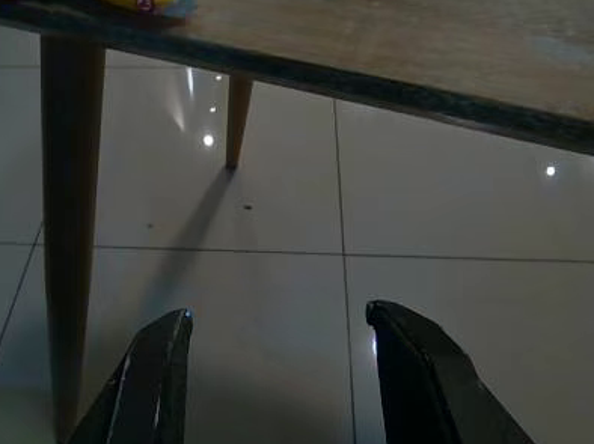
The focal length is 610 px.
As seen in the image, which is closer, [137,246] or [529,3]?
[529,3]

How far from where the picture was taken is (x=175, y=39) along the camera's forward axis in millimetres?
241

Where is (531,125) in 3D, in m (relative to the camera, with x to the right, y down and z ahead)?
(0.081, -0.033, 0.224)

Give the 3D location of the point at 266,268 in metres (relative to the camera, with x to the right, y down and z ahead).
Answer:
(-0.055, 0.081, 1.053)

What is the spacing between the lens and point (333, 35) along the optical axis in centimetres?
24.5

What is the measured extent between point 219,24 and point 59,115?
0.821 feet

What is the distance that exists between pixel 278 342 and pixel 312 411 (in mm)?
122

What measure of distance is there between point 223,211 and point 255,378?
33.7 cm

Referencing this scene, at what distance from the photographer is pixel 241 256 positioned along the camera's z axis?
3.500 feet

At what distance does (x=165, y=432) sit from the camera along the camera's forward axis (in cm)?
7.9

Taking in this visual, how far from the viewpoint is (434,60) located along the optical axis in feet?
0.77

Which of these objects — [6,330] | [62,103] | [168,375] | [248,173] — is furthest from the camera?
[248,173]

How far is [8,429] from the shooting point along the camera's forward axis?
0.84 meters

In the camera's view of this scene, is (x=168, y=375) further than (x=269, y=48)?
No

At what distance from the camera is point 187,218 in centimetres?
111.5

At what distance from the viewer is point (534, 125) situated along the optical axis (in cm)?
22.4

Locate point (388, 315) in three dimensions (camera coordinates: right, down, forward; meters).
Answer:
(0.015, 0.016, 0.104)

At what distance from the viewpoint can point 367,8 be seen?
25.9 cm

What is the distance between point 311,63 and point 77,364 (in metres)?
0.59

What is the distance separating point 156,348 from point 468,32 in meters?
0.21

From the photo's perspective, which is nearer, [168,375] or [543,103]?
[168,375]

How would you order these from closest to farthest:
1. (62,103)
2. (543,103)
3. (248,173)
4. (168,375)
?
(168,375) < (543,103) < (62,103) < (248,173)

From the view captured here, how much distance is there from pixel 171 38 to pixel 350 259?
2.811ft
